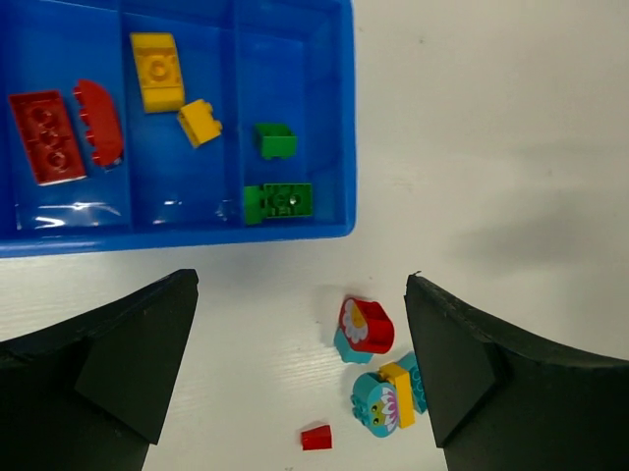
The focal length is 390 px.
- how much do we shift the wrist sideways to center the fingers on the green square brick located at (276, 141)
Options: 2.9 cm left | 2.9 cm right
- 2.9 cm left
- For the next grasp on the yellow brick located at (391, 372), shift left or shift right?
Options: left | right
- right
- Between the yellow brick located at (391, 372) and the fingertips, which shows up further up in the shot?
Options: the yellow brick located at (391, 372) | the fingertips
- the fingertips
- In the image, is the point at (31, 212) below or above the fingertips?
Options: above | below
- above
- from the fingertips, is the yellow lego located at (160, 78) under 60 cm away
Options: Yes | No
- Yes
